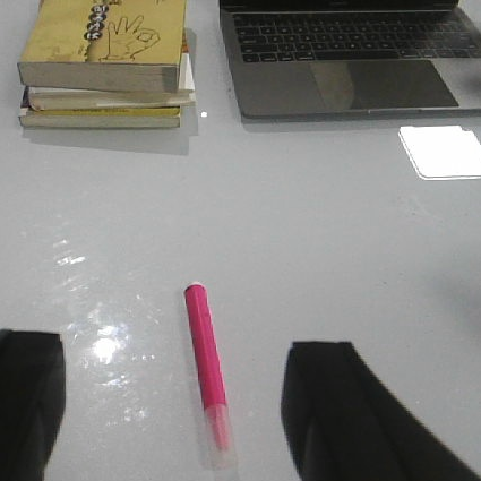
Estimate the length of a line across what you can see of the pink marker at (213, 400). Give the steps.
Physical size ≈ 12.7 cm
Opposite edges: (195, 283), (224, 467)
Size in the image = √((224 - 195)² + (467 - 283)²) = 186 px
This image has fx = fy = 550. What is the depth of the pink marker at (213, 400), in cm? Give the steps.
Depth = focal length × physical size / size in the image = 550 × 12.7 / 186 = 37.6 cm
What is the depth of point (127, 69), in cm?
50.0
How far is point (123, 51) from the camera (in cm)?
50.8
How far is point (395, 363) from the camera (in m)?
0.384
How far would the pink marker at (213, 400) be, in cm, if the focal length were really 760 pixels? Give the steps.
Depth = focal length × physical size / size in the image = 760 × 12.7 / 186 = 51.9 cm
